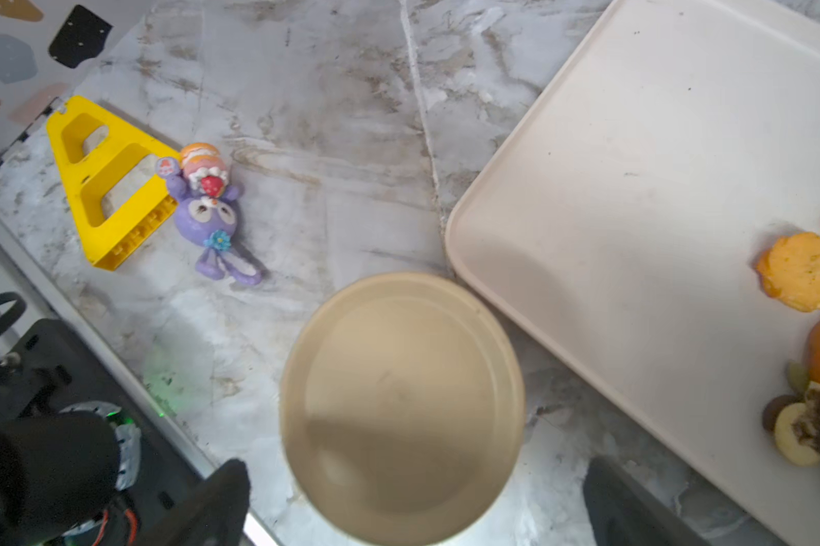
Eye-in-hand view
Q1. How far is the fingertip position from the beige lid?
A. 1.2 centimetres B. 0.3 centimetres C. 2.4 centimetres D. 0.6 centimetres
A1. C

Q2. Should the TCP slide left or right to align with the purple plush toy?
A. right B. left
A2. B

Q3. In the gripper's camera frame: up or down to point at the purple plush toy?
A. down B. up
A3. B

